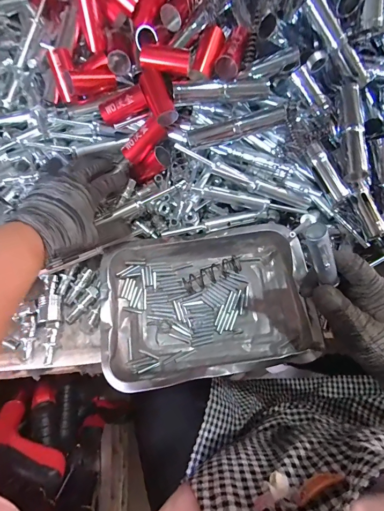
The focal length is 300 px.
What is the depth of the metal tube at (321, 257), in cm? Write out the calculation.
Edges: (314, 223), (334, 286)
True span ≈ 5.9 cm
Span in the image = sqrt((334 - 314)^2 + (286 - 223)^2) = 66 px
Distance from the camera = focal length * true span / span in the image = 300 * 5.9 / 66 = 26.8 cm
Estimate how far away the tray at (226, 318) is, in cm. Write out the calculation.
Edges: (101, 359), (319, 317)
True span ≈ 28.0 cm
Span in the image = sqrt((319 - 101)^2 + (359 - 317)^2) = 222 px
Distance from the camera = focal length * true span / span in the image = 300 * 28.0 / 222 = 37.8 cm
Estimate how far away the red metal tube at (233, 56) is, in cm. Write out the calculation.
Edges: (245, 27), (221, 80)
True span ≈ 7.7 cm
Span in the image = sqrt((245 - 221)^2 + (80 - 27)^2) = 58 px
Distance from the camera = focal length * true span / span in the image = 300 * 7.7 / 58 = 39.8 cm
